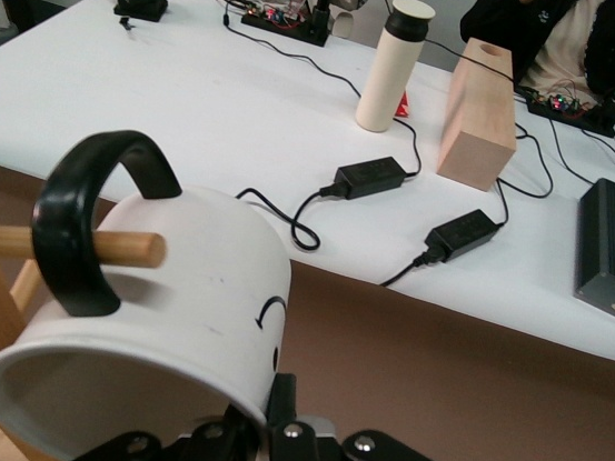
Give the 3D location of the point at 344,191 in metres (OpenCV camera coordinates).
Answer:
(0.055, -0.059, 0.654)

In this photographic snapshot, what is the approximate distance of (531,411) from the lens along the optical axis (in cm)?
47.9

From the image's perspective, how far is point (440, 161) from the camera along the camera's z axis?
74.9cm

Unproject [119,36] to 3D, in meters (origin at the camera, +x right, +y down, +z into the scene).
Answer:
(-0.374, -0.387, 0.845)

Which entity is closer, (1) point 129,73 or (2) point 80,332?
(2) point 80,332

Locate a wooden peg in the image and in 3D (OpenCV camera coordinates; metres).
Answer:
(100, 246), at (-0.054, 0.004, 0.111)

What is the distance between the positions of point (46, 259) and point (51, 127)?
0.641 m

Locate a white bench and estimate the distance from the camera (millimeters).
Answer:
(269, 109), 781 millimeters

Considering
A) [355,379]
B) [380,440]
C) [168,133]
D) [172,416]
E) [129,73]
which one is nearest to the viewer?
[380,440]

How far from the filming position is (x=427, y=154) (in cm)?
79.0

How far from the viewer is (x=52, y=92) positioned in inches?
27.01

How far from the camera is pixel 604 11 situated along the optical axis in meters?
1.080

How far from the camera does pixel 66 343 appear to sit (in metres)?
0.111

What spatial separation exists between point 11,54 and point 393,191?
27.44 inches

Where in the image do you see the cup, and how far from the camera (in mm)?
(167, 310), 124 mm

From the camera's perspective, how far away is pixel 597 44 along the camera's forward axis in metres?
1.090

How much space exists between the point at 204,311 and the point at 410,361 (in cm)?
40.6

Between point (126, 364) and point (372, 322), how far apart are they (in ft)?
1.196

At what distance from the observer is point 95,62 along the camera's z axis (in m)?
0.769

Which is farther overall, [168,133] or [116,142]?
[168,133]
